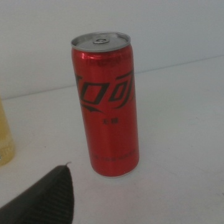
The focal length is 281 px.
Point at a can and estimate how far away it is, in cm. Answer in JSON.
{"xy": [105, 103], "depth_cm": 25.8}
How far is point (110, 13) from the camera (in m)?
0.517
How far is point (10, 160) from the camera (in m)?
0.347
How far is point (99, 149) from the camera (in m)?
0.294
